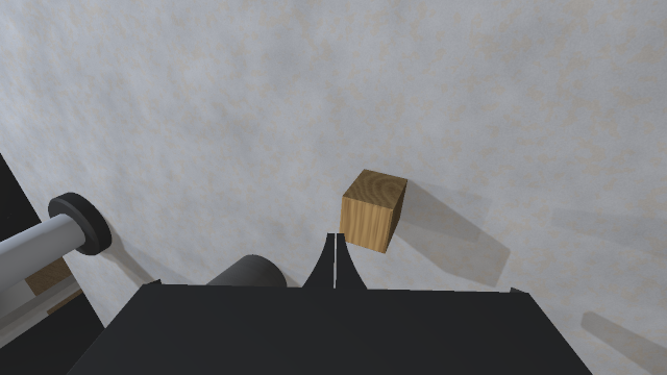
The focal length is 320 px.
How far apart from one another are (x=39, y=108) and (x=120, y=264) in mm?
220

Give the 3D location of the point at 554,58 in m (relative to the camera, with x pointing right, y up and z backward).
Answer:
(0.113, 0.065, -0.161)

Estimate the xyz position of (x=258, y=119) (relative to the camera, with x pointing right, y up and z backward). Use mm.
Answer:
(-58, 54, -248)

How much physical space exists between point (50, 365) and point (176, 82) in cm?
119.9

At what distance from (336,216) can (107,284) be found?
449mm

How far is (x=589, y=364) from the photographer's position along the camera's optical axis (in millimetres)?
229

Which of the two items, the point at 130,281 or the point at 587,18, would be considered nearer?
the point at 587,18

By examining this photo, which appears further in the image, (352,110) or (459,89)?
(352,110)

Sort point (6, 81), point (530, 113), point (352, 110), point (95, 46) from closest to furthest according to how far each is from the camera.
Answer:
1. point (530, 113)
2. point (352, 110)
3. point (95, 46)
4. point (6, 81)

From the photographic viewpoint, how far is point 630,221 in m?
0.179

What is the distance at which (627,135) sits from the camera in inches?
6.41

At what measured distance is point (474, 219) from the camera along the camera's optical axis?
21.5cm

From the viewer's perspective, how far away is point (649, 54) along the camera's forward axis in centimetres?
14.7

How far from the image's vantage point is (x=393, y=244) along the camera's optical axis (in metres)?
0.250

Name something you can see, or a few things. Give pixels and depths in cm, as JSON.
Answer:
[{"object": "block", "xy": [372, 209], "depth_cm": 18.8}]

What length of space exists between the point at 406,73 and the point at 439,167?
0.208 ft

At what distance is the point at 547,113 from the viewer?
172mm

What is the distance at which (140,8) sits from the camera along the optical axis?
9.70 inches
